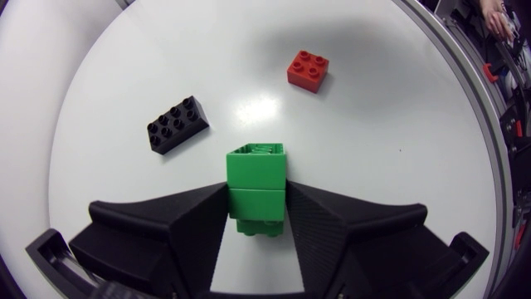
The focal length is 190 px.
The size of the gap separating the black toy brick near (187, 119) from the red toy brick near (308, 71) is 0.084 m.
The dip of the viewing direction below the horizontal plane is 72 deg.
